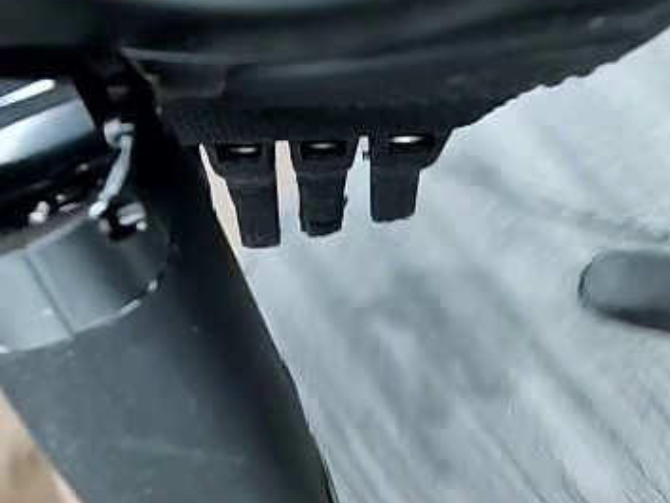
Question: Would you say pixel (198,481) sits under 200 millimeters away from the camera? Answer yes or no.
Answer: Yes

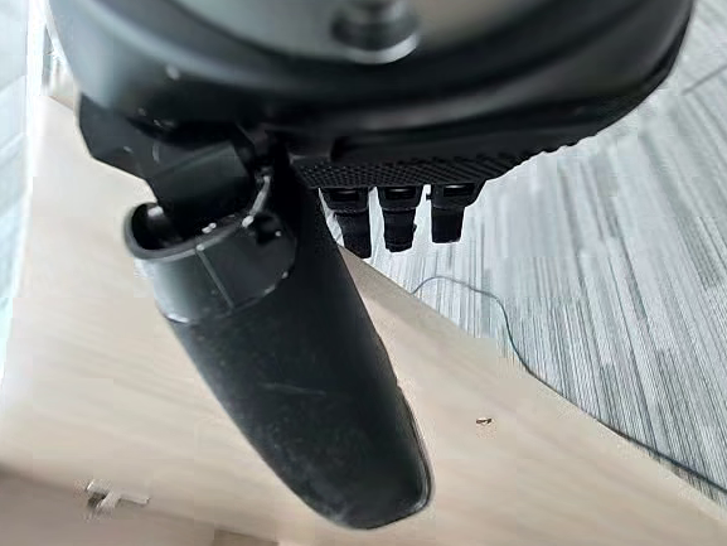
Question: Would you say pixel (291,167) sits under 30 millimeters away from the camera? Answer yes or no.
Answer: No

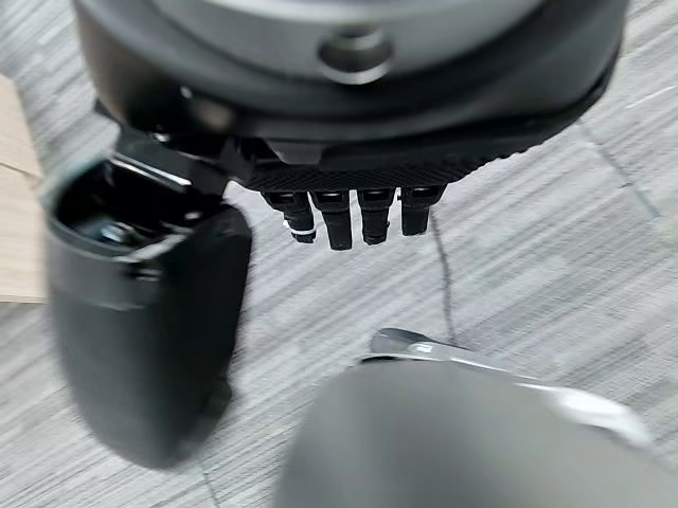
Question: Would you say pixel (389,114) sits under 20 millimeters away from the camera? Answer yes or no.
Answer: No

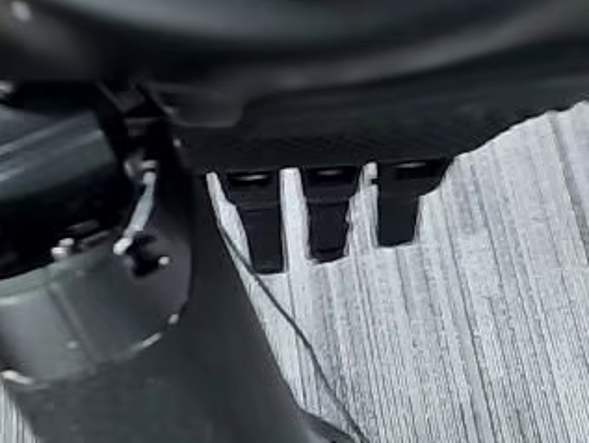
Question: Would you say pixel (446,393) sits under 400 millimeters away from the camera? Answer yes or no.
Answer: No

